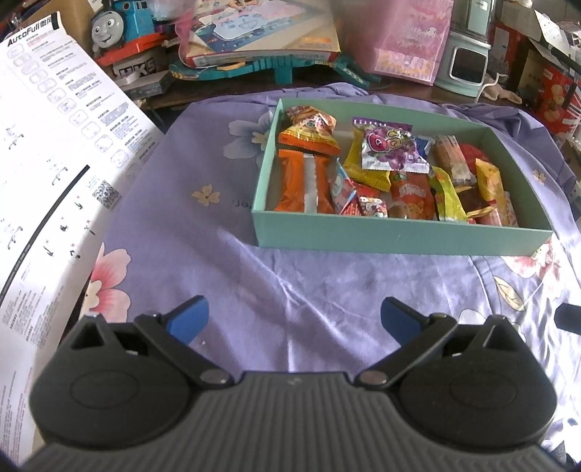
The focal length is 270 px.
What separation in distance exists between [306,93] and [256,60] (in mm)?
136

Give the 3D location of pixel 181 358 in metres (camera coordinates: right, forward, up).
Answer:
(-0.032, 0.066, -0.035)

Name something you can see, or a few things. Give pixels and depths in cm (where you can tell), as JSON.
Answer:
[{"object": "purple grape candy bag", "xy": [388, 146], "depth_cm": 32.4}, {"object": "blue toy train", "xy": [116, 25]}, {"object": "teal box", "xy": [395, 238], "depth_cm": 25.7}, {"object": "white printed instruction sheet", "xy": [54, 145]}, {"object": "orange packet", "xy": [305, 181], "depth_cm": 31.2}]

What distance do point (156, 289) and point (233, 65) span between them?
0.464 metres

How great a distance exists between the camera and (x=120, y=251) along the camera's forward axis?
0.949ft

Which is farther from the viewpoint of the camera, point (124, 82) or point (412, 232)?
point (124, 82)

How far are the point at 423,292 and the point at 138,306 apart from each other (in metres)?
0.299

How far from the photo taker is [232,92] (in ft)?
1.690

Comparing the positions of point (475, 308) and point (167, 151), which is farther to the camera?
point (167, 151)

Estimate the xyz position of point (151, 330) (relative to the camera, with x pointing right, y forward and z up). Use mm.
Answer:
(-48, 78, -32)

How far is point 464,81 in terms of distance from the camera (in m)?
0.522

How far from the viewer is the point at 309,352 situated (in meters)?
0.221

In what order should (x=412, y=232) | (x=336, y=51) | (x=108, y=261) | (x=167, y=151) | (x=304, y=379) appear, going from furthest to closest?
(x=336, y=51), (x=167, y=151), (x=108, y=261), (x=412, y=232), (x=304, y=379)

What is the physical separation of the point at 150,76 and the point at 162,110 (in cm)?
12.7

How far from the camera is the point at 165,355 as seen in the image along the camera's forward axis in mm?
66

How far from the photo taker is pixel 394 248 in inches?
10.70

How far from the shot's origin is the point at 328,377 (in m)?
0.061

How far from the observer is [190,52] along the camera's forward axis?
427mm
